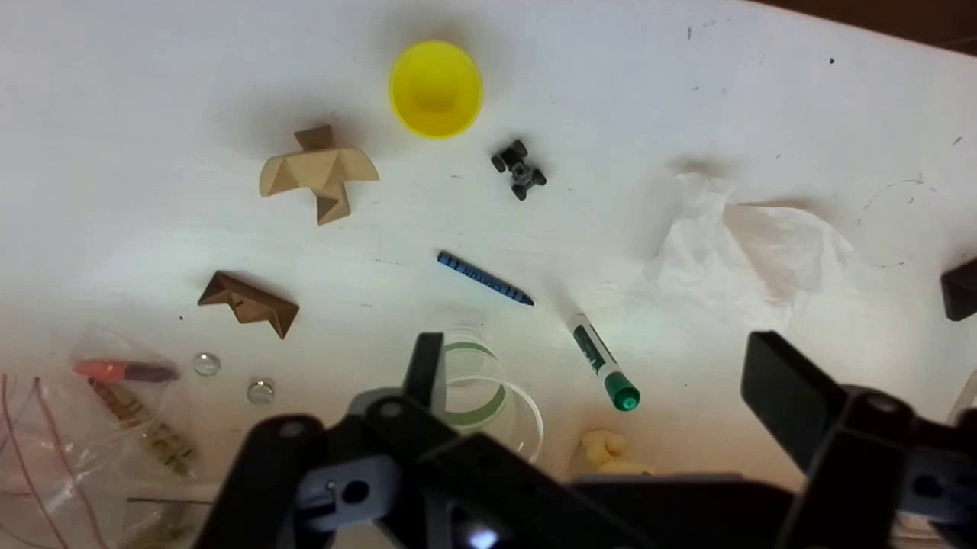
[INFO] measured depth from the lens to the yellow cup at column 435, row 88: 0.377 m
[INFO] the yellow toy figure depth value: 0.486 m
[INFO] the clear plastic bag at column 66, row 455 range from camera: 0.337 m
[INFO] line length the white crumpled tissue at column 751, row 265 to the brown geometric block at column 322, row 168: 0.324 m
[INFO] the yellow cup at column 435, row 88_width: 0.059 m
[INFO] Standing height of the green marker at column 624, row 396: 0.116 m
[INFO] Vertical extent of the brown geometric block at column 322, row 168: 0.044 m
